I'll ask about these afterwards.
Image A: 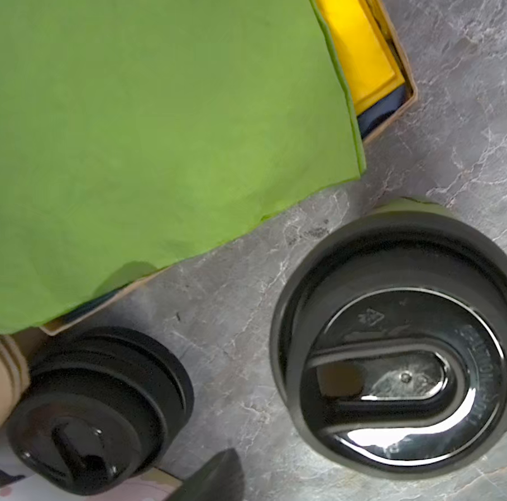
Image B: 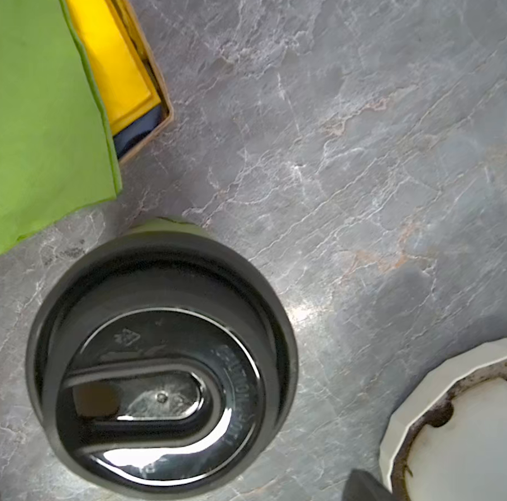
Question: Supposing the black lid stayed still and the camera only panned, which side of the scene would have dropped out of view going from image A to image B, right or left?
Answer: left

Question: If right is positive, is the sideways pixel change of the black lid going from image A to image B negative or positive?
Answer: negative

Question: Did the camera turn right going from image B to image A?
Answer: no

